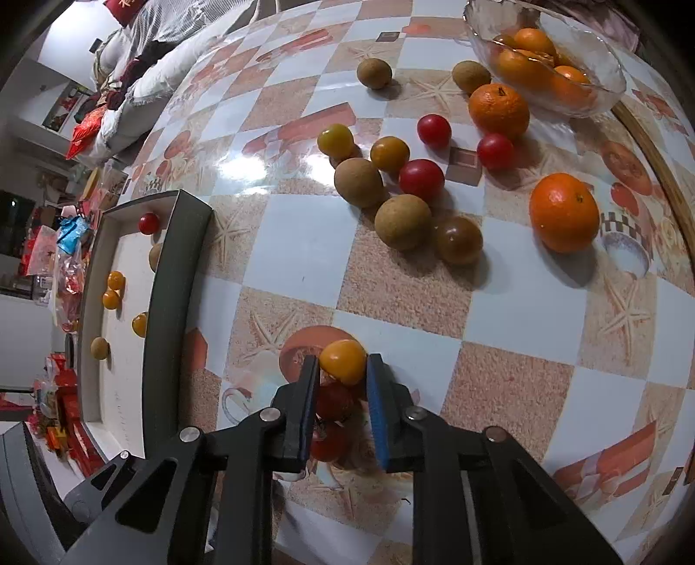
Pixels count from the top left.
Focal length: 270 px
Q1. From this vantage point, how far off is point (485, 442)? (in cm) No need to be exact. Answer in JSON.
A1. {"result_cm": 6}

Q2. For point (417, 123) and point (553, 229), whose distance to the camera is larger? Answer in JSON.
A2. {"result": "point (417, 123)"}

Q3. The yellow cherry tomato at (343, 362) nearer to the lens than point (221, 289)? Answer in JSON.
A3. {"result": true}

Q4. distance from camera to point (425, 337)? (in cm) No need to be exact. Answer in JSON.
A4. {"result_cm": 12}

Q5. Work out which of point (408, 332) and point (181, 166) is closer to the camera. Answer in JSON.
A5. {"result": "point (408, 332)"}

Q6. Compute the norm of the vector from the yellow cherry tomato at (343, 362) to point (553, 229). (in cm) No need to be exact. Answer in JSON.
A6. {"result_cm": 11}

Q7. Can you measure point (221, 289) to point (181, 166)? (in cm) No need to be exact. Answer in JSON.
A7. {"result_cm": 16}

